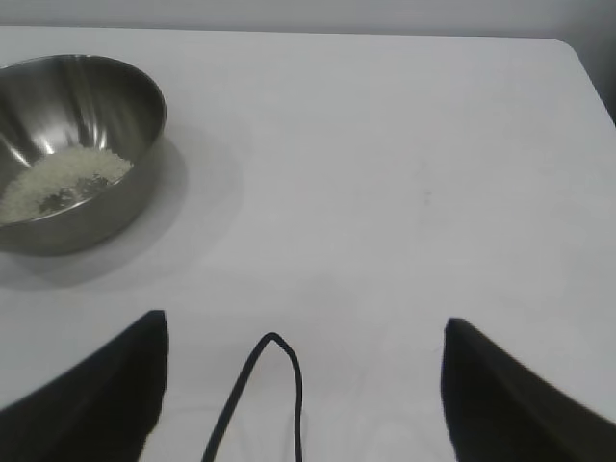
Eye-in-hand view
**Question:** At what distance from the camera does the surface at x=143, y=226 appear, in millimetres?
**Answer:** 433 millimetres

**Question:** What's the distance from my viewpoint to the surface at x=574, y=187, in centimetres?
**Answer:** 44.8 centimetres

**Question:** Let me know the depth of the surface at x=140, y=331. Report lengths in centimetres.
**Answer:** 10.7 centimetres

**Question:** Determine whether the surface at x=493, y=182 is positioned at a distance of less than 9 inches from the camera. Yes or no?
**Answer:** no

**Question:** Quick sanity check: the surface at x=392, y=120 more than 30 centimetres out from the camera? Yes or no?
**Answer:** yes

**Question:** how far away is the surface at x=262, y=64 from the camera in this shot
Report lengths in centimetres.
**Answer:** 60.2 centimetres

